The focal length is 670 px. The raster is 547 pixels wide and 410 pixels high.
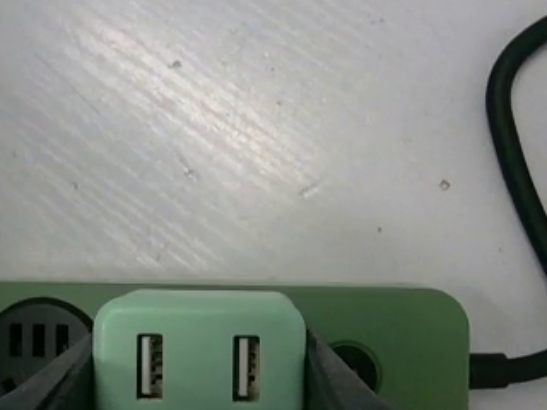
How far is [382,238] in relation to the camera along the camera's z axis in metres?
0.188

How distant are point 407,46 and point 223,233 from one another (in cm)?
7.2

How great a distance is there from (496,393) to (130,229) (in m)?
0.111

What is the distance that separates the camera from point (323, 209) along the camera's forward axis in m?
0.189

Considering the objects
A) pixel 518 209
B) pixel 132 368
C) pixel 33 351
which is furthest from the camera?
pixel 518 209

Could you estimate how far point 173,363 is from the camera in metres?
0.121

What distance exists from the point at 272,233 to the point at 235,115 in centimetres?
3.5

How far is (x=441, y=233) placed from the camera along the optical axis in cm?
18.8

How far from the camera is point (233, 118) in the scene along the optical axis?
0.626 ft

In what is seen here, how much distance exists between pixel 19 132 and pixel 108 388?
3.90 inches

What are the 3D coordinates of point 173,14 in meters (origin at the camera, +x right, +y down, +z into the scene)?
(-0.028, -0.053, 0.193)

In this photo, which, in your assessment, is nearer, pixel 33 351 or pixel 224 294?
pixel 224 294

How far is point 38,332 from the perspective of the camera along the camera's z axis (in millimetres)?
159

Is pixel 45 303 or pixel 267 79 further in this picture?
pixel 267 79

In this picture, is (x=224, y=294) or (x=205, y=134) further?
(x=205, y=134)

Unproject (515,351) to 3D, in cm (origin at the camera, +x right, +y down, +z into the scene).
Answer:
(6.6, 4.0, 18.5)

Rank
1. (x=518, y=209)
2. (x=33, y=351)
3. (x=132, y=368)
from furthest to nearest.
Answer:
1. (x=518, y=209)
2. (x=33, y=351)
3. (x=132, y=368)

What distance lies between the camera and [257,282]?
187 millimetres

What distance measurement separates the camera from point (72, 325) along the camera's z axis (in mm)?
159

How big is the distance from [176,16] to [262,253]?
0.071 m

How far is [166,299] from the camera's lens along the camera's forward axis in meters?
0.125

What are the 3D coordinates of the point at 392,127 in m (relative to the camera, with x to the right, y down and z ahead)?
(0.032, -0.021, 0.190)

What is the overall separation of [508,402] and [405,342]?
4.6 centimetres
